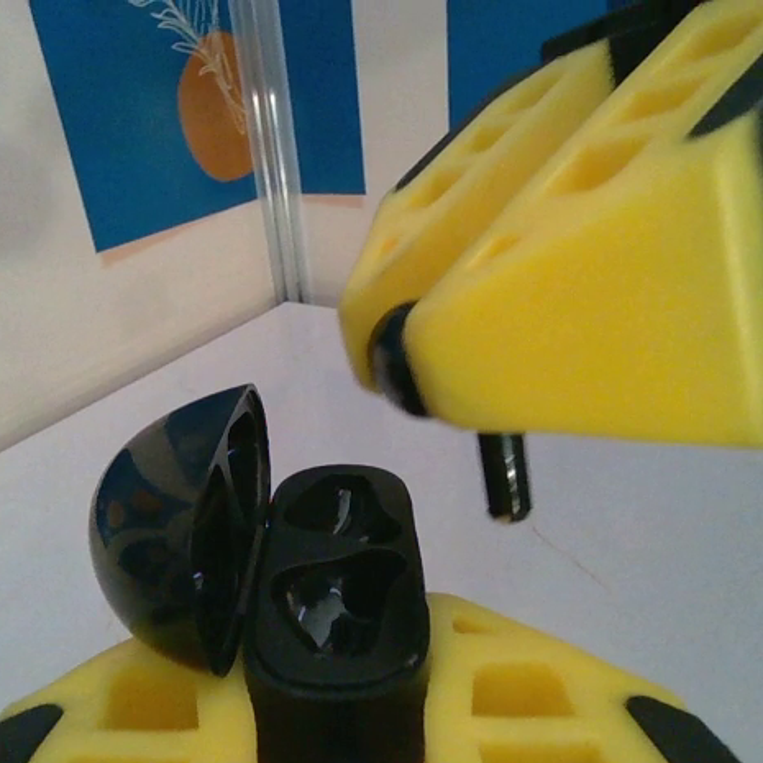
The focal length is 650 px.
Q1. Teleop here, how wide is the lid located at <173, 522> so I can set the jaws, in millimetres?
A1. 22 mm or so.

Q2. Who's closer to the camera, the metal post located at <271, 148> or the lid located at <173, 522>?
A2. The lid is in front.

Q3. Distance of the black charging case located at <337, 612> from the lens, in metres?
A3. About 0.081 m from the camera.

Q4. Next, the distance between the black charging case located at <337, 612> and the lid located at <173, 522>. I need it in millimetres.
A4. ~24 mm

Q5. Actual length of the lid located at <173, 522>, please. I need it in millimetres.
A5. Estimated 33 mm.

